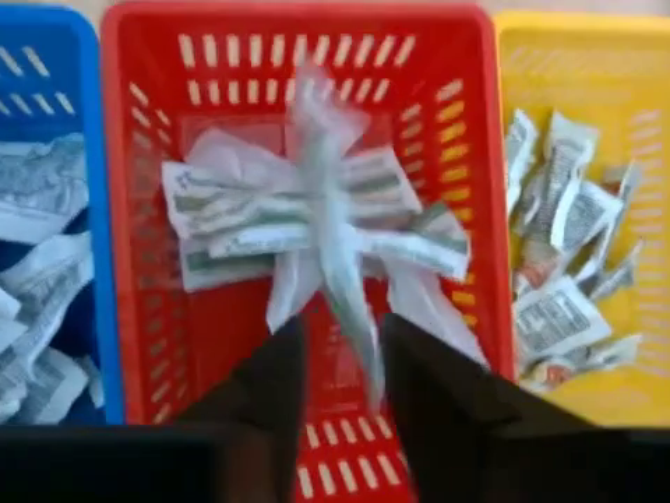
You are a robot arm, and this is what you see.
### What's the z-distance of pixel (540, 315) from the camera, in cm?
19.6 cm

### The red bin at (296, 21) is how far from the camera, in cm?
13.0 cm

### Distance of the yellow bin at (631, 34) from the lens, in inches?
6.2 in

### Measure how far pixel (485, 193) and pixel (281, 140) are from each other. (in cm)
8.1 cm

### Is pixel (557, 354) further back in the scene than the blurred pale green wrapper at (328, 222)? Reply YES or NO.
YES

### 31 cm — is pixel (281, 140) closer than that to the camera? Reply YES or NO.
YES

